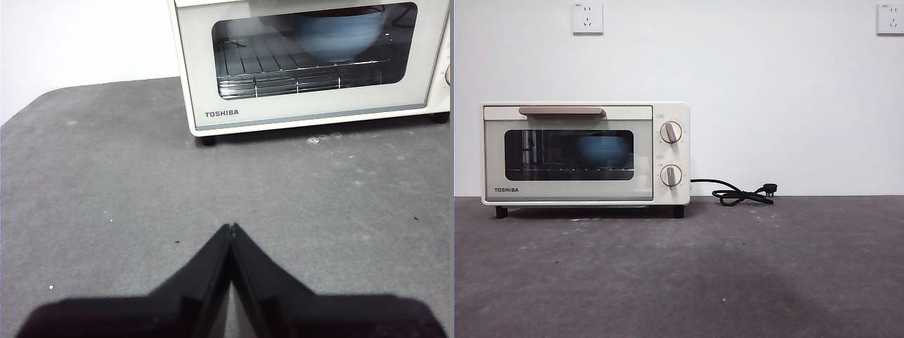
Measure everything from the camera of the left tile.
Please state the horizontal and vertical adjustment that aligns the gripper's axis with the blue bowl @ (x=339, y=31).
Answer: 122 millimetres to the right and 91 millimetres up
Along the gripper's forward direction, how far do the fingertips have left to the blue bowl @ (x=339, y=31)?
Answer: 277 millimetres
